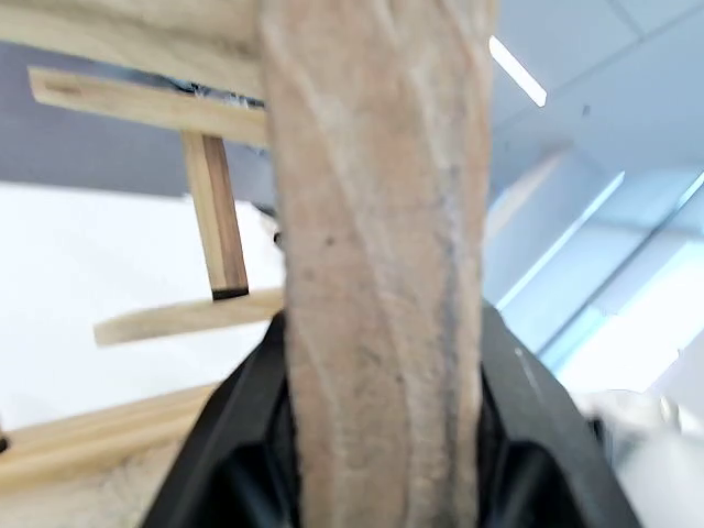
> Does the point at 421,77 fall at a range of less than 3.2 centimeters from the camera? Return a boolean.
False
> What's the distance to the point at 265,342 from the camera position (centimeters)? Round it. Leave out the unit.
7
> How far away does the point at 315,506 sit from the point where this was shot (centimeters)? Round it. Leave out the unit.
6
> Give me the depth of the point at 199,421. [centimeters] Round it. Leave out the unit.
6
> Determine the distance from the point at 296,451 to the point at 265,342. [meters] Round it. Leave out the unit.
0.02
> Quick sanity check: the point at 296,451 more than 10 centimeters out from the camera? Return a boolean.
False
